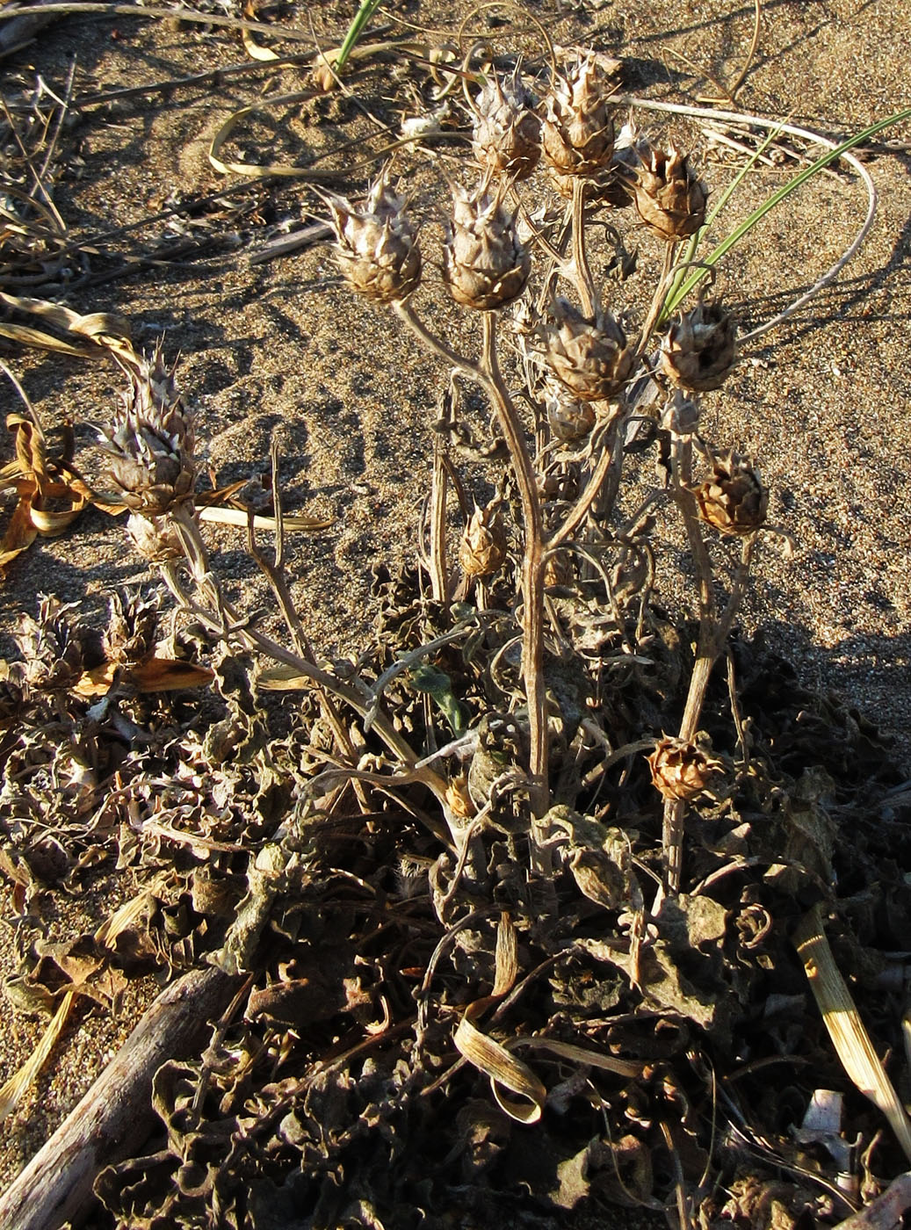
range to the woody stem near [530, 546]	12.8 in.
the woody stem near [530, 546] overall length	3.9 in.
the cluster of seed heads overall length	5.3 in.
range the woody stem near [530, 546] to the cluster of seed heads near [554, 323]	1.6 in.
